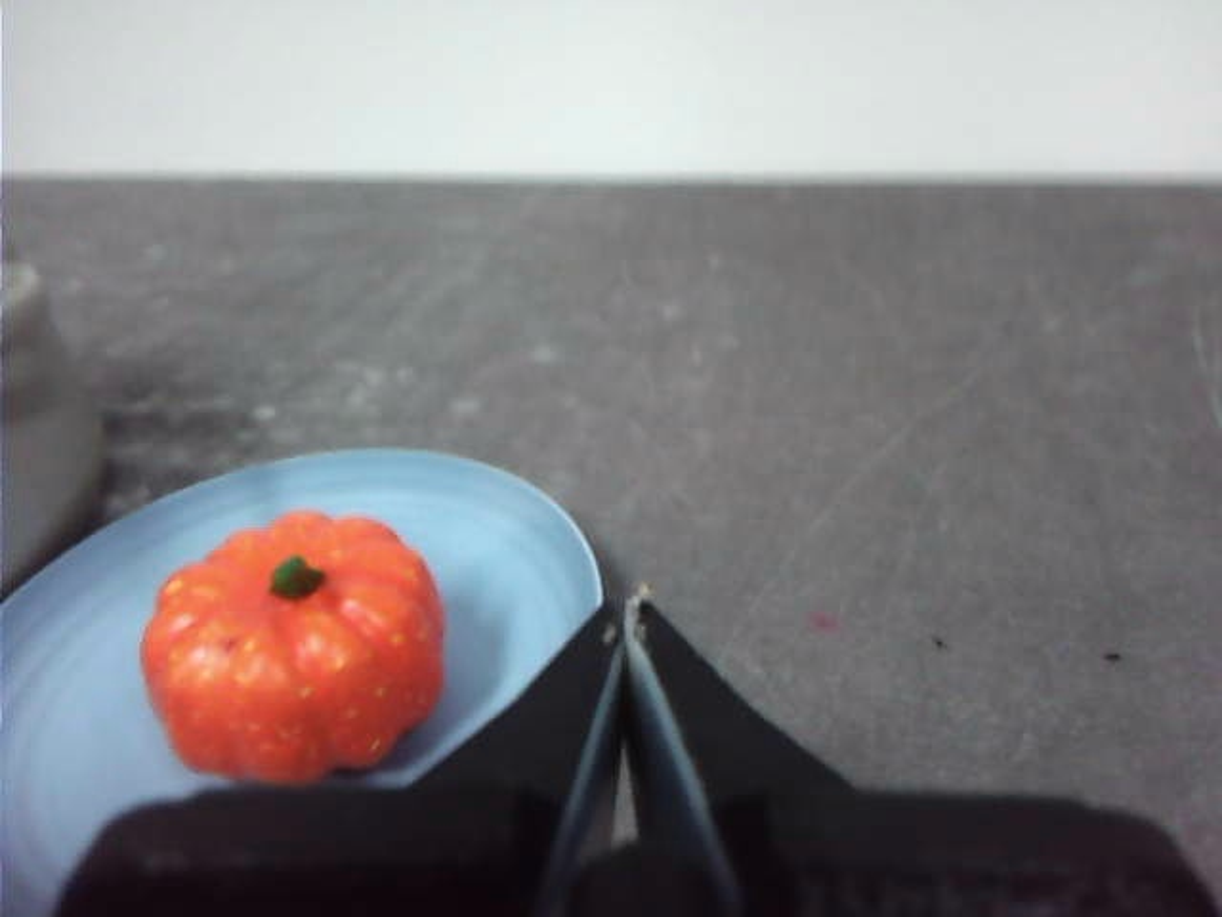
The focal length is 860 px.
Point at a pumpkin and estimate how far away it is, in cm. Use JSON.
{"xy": [291, 648], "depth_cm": 22.0}
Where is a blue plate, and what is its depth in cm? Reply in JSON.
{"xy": [86, 755], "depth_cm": 26.0}
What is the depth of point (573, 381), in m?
0.445
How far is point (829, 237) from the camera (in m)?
0.598
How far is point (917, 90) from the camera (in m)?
0.673
